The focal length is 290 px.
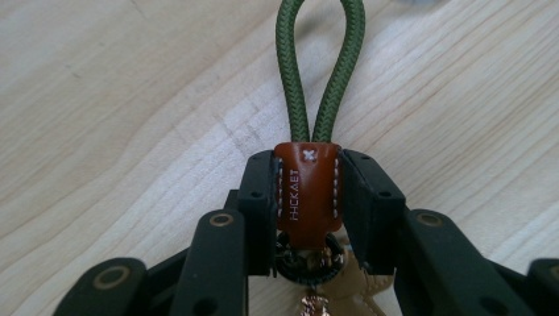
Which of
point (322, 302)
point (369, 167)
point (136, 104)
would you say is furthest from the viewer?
point (136, 104)

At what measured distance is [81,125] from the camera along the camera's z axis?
128 millimetres

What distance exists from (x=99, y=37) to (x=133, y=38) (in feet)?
0.053

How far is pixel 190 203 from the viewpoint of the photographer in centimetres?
12.4

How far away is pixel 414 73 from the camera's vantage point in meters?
0.123

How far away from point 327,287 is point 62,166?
0.409 feet

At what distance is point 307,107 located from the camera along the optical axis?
124 mm

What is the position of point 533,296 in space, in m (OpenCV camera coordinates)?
(0.053, 0.029, 0.059)

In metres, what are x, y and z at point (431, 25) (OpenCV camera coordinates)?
(0.067, -0.058, 0.124)

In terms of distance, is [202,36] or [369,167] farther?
[202,36]

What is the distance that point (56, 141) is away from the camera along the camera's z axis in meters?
0.128

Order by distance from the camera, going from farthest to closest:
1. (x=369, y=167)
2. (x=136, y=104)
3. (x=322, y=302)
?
(x=136, y=104) → (x=322, y=302) → (x=369, y=167)

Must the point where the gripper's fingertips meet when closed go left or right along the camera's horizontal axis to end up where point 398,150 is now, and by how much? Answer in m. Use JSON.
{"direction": "right", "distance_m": 0.041}

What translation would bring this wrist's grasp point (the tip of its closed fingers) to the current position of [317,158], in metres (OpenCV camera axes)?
(0.001, -0.006, -0.023)

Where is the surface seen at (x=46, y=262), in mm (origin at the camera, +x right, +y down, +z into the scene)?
(-102, 47, 125)

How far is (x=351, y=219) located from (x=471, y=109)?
0.081 metres

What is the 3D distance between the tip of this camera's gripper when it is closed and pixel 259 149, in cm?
2.5

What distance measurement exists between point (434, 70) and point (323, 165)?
0.246 ft

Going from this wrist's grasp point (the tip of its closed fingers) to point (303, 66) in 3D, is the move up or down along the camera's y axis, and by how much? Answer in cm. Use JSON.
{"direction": "up", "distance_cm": 4.7}

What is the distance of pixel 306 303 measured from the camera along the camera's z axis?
0.324 ft

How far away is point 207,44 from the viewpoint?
128 mm

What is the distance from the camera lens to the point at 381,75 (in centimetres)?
12.4

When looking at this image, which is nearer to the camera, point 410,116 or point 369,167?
point 369,167

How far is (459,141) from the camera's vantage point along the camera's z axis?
0.397 ft

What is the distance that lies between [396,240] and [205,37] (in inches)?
4.44

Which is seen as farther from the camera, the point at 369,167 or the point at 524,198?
the point at 524,198

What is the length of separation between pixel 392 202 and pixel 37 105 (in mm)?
154
